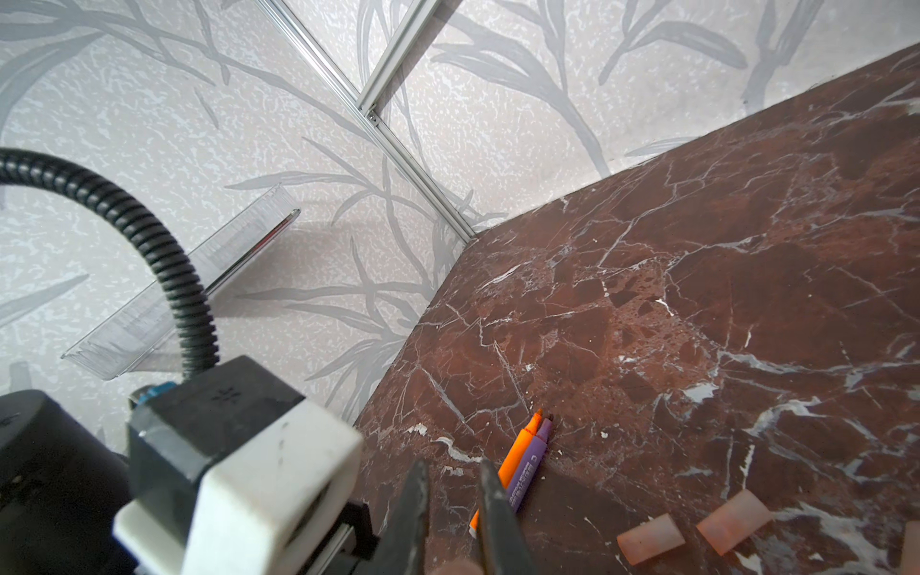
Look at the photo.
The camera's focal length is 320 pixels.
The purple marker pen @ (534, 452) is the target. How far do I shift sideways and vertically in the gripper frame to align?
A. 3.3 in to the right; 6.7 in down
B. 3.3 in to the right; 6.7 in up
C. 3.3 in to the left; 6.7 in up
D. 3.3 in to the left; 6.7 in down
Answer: A.
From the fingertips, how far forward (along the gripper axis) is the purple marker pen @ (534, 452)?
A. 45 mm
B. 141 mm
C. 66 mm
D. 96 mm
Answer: B.
